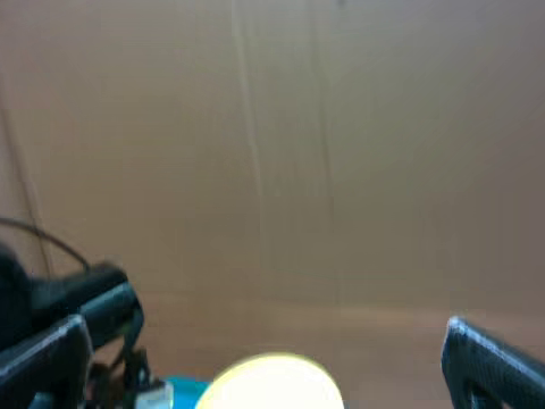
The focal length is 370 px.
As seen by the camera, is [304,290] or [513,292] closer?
[513,292]

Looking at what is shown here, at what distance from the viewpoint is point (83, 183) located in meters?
0.88

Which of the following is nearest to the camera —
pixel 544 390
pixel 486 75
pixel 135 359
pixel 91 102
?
pixel 544 390

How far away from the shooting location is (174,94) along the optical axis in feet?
2.37

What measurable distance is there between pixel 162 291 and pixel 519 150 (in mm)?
754

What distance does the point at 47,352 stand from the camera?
76 mm

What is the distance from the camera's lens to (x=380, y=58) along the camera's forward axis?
1.862 ft

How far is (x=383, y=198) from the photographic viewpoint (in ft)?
2.07

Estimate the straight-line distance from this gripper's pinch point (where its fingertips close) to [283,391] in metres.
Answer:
0.44

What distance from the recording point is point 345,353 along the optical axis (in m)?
0.56

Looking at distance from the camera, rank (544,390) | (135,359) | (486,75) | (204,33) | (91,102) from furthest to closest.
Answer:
(91,102), (204,33), (486,75), (135,359), (544,390)

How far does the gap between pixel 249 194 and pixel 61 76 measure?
1.687 ft

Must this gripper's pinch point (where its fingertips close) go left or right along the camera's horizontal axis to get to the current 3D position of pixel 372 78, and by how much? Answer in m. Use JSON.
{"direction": "right", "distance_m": 0.160}

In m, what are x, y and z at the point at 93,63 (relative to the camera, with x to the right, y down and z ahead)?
(-0.382, -0.302, 0.772)

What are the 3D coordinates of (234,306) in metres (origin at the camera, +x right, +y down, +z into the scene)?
(-0.078, 0.207, 0.749)

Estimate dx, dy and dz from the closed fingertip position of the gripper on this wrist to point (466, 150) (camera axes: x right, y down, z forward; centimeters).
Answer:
(29.5, -11.6, 46.6)

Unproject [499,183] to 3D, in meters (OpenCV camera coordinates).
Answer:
(0.340, -0.032, 0.557)

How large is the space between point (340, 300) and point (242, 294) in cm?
21.1

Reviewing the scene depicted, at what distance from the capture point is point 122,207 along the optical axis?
0.86 meters

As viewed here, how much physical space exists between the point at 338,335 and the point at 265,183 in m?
0.30

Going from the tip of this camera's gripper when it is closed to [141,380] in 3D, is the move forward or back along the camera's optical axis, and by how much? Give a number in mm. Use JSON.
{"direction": "forward", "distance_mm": 288}

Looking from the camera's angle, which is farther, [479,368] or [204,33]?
[204,33]

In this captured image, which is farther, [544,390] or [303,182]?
[303,182]

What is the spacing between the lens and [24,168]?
3.089ft

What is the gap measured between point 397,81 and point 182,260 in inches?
22.59

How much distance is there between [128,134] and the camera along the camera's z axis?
79.0 centimetres

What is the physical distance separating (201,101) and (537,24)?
53.3 cm
